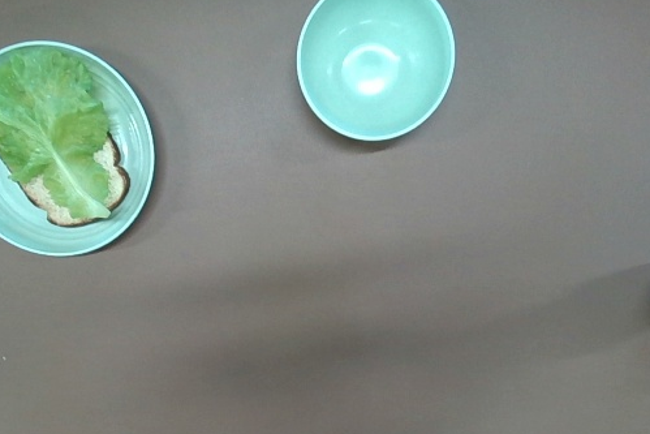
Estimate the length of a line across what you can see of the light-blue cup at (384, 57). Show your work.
Real span ≈ 13.4 cm
Edges: (297, 57), (453, 57)
Span in pixels = 453 - 297 = 156 px
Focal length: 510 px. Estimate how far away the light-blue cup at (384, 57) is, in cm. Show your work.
Distance = focal length · real span / span in pixels = 510 · 13.4 / 156 = 43.8 cm
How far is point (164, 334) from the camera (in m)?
0.541
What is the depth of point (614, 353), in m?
0.536
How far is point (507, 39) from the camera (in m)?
0.474
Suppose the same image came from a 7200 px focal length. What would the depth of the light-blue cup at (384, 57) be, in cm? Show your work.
Distance = focal length · real span / span in pixels = 7200 · 13.4 / 156 = 618.5 cm
